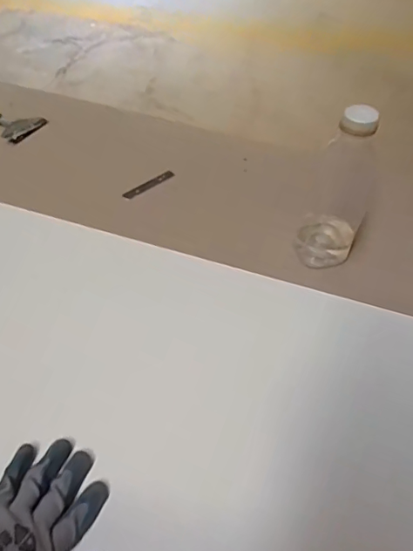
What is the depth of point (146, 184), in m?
0.81
